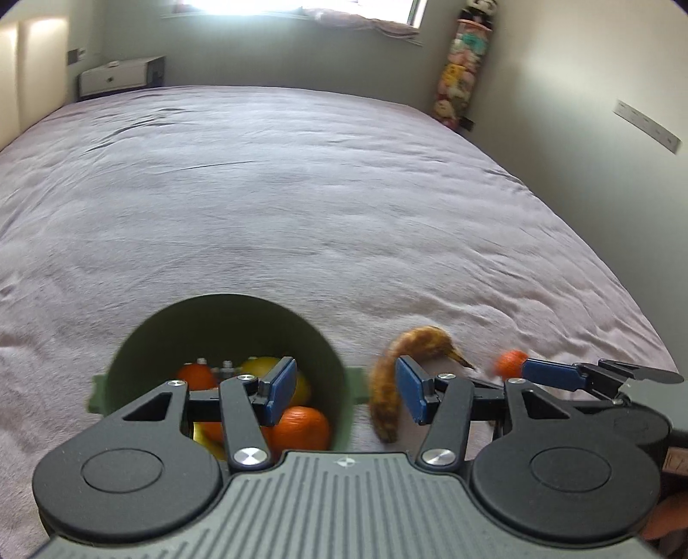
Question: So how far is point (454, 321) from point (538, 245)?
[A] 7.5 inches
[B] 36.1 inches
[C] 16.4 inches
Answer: C

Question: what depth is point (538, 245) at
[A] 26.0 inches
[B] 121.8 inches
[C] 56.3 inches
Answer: A

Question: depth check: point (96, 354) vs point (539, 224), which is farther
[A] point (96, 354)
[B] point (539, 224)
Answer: B

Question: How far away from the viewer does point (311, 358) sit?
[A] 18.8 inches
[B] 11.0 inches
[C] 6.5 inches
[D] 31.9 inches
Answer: B

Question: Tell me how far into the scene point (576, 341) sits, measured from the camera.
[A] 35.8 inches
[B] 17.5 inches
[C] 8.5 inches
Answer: B

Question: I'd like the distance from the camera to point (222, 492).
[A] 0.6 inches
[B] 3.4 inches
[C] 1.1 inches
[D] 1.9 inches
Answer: D

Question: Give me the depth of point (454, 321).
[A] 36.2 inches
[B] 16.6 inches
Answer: B

